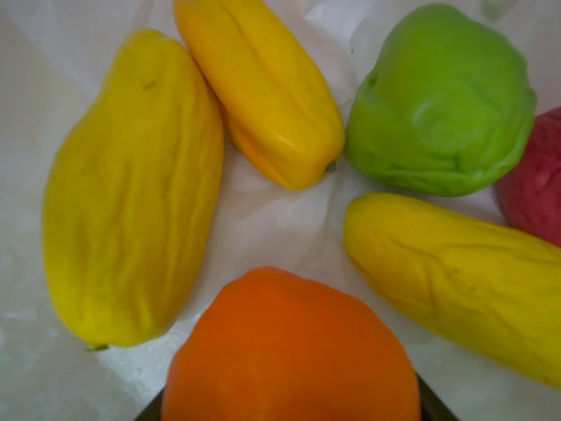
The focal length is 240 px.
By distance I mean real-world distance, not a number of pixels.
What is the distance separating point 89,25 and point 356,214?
0.707 feet

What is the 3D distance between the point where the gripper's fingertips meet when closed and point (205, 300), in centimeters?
5.0

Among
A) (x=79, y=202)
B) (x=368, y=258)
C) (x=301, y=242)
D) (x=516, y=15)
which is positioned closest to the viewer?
(x=79, y=202)

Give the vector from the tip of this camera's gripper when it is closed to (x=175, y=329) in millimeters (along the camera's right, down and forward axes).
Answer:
(-54, -2, 22)

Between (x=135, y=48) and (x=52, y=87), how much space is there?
4.10 inches

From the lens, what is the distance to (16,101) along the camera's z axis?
0.157 metres

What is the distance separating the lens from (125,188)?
83mm

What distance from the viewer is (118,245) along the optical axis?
7.9 centimetres

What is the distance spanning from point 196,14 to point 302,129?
0.066m

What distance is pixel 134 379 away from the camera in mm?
107

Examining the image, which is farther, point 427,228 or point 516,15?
point 516,15

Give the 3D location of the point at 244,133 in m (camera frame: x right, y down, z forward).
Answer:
(-0.016, -0.033, 0.113)

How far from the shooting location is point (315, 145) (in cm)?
9.9

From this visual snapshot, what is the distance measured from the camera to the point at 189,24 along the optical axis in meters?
0.110

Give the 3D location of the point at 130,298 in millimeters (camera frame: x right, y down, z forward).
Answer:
(-49, 27, 80)

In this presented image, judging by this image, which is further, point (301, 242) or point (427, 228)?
point (301, 242)

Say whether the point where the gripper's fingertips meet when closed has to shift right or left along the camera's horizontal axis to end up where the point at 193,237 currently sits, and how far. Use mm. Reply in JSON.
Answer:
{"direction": "left", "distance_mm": 41}

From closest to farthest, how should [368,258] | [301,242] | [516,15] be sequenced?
[368,258], [301,242], [516,15]

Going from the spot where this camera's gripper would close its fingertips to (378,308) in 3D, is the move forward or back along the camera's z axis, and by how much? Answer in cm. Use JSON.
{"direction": "forward", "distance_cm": 2.1}

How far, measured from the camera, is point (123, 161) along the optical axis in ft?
0.277

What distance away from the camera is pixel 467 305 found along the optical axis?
0.078 meters

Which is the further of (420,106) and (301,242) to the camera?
(301,242)

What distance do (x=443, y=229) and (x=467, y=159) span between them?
26 millimetres

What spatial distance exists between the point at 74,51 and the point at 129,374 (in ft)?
0.623

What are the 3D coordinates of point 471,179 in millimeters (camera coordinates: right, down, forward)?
(77, -12, 91)

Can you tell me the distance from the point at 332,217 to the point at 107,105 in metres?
0.104

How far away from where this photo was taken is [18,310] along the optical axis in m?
0.118
